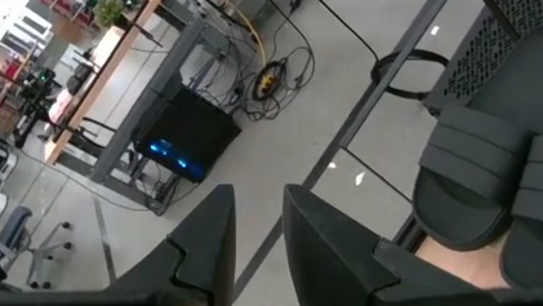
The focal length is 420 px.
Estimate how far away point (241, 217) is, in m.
2.19
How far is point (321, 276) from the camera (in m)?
0.07
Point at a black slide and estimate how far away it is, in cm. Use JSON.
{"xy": [524, 106], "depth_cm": 37.6}
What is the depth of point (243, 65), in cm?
299.3
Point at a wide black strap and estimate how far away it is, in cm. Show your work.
Location: (475, 154)
Opposite edges: (431, 137), (520, 173)
Apparent size = sqrt((520 - 431)^2 + (173 - 137)^2) = 96 px
True size: about 8.3 cm
Distance from the camera = focal length * true size / apparent size = 420 * 8.3 / 96 = 36.3 cm
